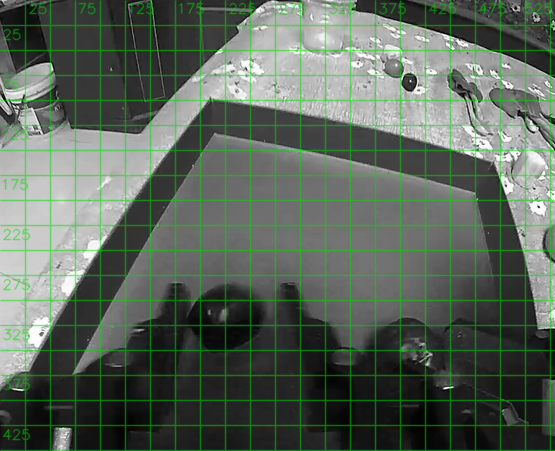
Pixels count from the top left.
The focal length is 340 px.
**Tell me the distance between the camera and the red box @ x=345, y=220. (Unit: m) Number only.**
0.22

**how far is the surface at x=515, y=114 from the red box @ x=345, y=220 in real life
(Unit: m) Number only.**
0.35

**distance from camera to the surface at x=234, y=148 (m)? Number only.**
0.26

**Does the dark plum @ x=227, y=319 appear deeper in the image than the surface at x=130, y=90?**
no

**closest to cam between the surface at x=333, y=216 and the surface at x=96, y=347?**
surface at x=96, y=347

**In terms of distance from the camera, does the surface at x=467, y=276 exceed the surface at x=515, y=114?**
no

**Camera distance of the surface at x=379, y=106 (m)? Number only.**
0.32

